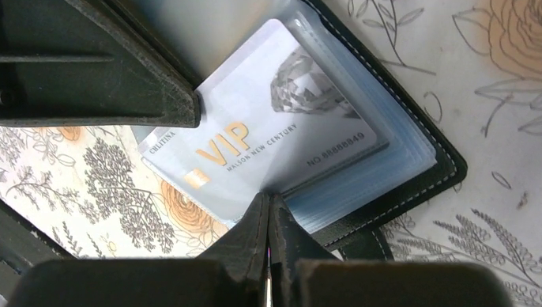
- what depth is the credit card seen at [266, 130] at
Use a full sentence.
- The z-distance from the camera to the credit card seen at [266, 130] is 13.9 centimetres.
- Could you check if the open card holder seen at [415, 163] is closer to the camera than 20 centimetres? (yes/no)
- yes
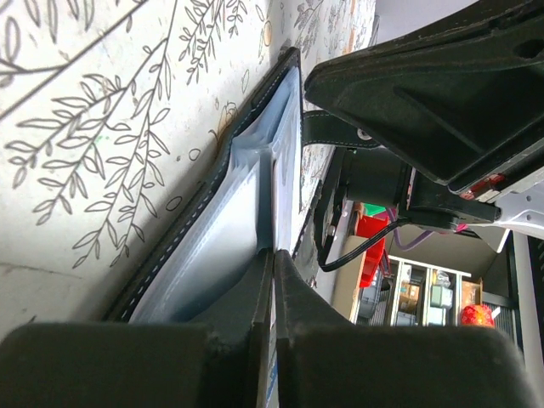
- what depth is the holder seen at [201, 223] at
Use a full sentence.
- The z-distance from the camera to the holder seen at [201, 223] is 10.0 centimetres.
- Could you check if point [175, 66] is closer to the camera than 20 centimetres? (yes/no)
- yes
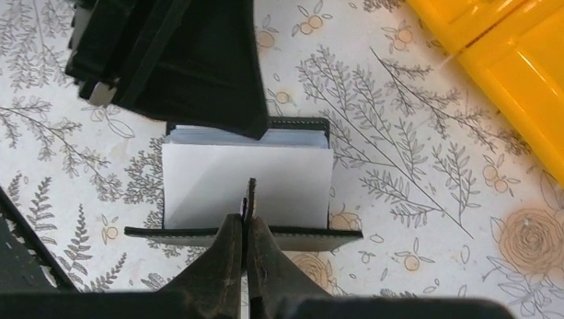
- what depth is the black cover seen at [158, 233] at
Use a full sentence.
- The z-distance from the camera to the black cover seen at [158, 233] is 22.2 centimetres.
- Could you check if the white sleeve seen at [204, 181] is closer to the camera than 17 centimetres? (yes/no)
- no
